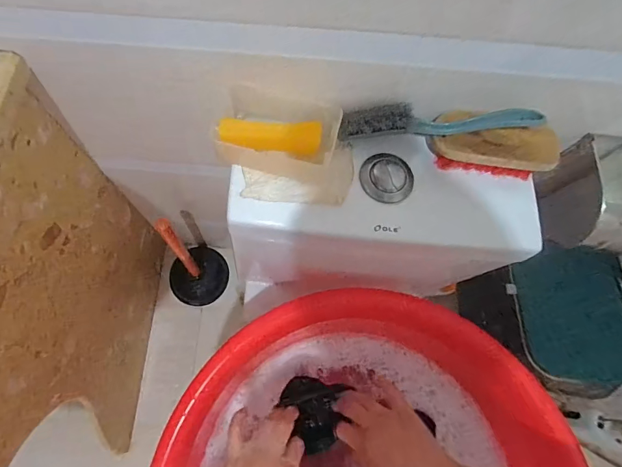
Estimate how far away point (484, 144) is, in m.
0.41
